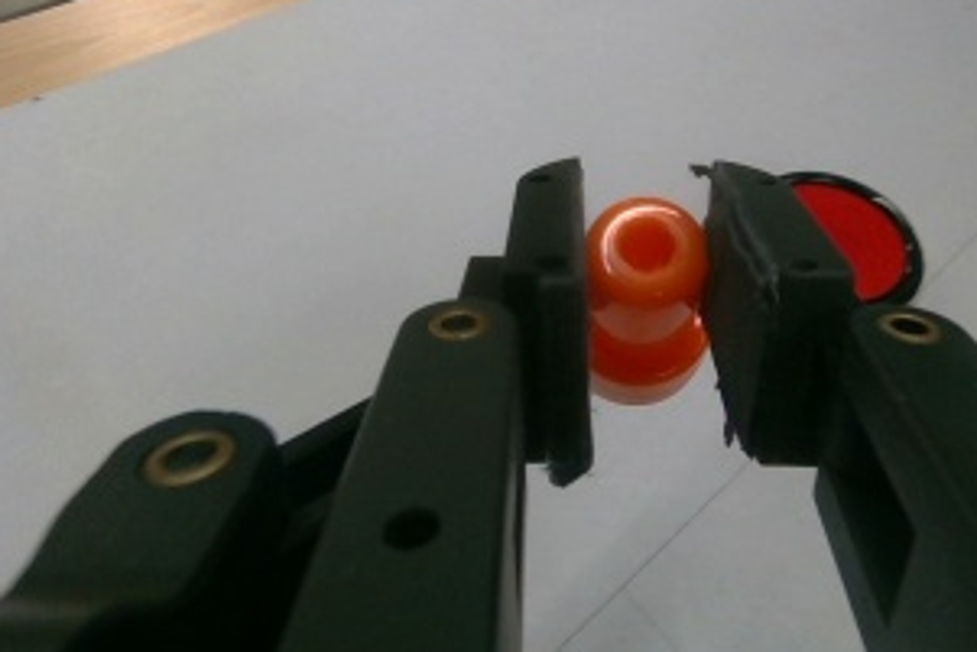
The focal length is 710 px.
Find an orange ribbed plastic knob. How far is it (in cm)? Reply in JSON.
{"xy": [647, 248], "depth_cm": 11.0}
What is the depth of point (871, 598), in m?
0.072
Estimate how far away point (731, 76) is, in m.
0.325
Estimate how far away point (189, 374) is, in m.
0.214
